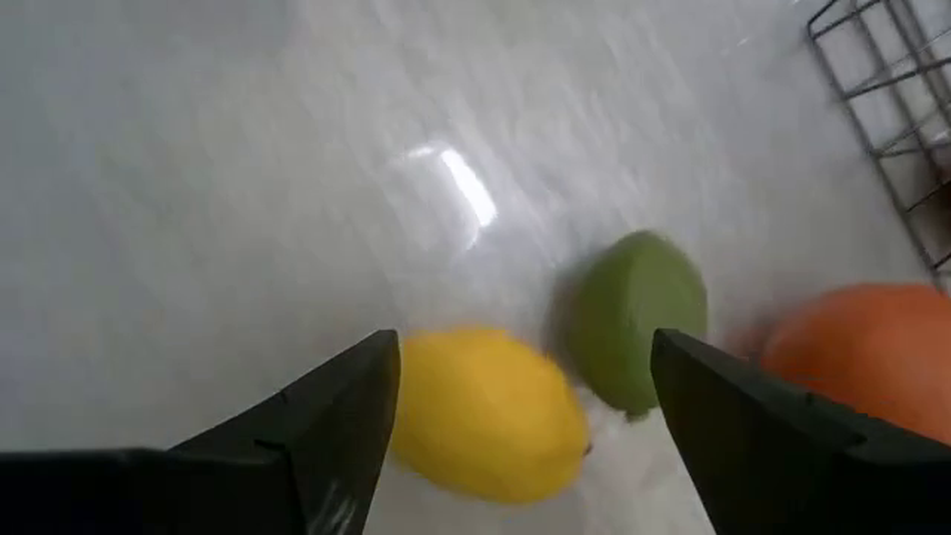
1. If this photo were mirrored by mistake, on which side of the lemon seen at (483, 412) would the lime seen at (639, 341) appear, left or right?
left
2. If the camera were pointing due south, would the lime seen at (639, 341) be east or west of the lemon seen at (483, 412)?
west
